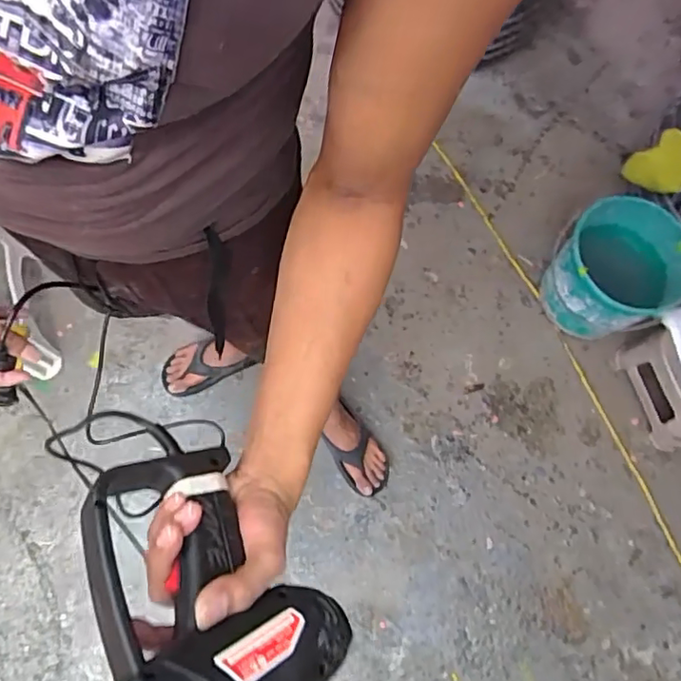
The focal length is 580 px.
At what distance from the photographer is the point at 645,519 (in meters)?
1.35

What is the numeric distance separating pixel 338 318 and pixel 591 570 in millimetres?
1169

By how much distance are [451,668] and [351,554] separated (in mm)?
321

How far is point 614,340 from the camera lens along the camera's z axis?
4.992 ft

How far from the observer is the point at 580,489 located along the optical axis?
1348mm

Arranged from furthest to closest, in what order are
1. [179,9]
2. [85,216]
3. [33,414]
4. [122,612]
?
[33,414] > [85,216] > [122,612] > [179,9]

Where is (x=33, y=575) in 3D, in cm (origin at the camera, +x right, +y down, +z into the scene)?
(-68.8, 53.0, 128.2)

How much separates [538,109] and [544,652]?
58.37 inches

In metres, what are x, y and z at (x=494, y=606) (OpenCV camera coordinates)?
(0.349, 0.604, 1.273)

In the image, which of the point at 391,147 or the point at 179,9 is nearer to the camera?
the point at 179,9

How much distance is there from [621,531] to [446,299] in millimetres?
707

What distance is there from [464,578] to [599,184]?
114.7cm

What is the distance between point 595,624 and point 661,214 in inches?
37.85

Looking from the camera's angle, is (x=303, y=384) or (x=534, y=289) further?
(x=534, y=289)

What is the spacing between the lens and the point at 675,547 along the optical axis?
1.32 metres

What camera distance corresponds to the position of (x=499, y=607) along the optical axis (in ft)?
4.18

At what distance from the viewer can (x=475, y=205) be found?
1.62m

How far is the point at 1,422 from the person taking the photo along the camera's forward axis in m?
1.38

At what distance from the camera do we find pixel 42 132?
0.33m

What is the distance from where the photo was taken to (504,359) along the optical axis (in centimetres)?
148.5

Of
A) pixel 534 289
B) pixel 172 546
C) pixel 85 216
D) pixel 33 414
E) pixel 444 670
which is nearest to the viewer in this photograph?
pixel 172 546

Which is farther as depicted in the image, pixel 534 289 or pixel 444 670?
pixel 534 289

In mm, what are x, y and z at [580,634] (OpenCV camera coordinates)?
(540, 662, 1254)
